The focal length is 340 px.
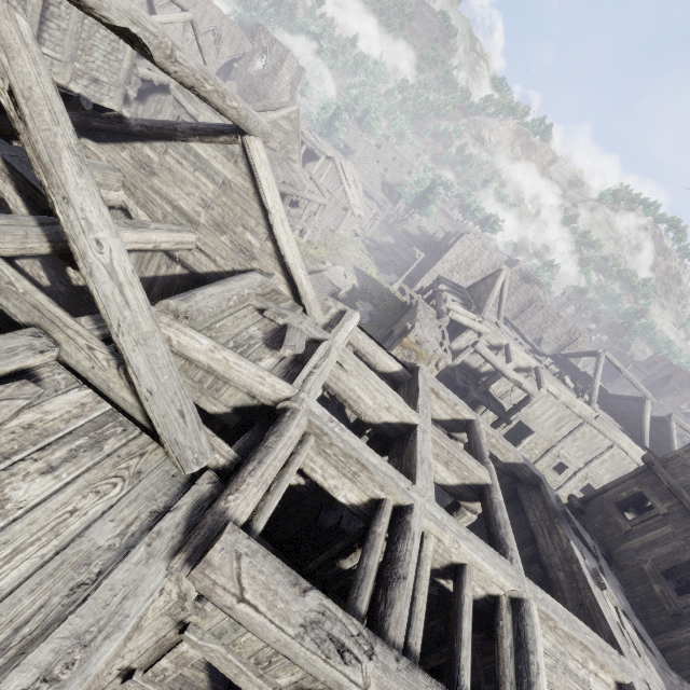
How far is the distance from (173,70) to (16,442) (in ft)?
17.1

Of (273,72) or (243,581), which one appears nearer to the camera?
(243,581)

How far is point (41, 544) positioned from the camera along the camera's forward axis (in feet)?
8.69

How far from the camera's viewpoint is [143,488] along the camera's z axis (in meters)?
3.37

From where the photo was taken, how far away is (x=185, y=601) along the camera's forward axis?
3082mm

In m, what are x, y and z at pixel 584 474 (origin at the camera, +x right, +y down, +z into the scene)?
(15.85, 8.58, 22.80)

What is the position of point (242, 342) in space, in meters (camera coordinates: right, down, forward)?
(-1.68, -0.04, 5.63)

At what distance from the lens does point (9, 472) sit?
112 inches

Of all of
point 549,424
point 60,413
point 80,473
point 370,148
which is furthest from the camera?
point 370,148

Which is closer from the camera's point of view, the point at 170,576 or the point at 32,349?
the point at 170,576

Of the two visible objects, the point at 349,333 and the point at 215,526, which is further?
the point at 349,333

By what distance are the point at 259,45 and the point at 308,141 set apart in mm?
14193

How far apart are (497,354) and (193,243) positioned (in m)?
18.9

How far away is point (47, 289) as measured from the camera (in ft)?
33.1

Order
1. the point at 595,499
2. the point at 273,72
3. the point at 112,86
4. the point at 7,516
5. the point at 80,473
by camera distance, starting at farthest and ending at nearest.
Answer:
the point at 273,72, the point at 112,86, the point at 595,499, the point at 80,473, the point at 7,516

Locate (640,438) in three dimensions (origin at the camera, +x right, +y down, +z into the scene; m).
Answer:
(19.58, 6.17, 22.83)

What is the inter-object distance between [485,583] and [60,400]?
239 inches

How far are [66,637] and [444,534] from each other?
4.35 meters

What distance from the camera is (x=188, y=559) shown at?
3.03 m

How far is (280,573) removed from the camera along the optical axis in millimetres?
3143

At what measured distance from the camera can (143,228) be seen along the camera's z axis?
6.91 metres

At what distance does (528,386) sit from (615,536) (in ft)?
30.9

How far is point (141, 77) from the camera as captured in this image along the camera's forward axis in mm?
17406
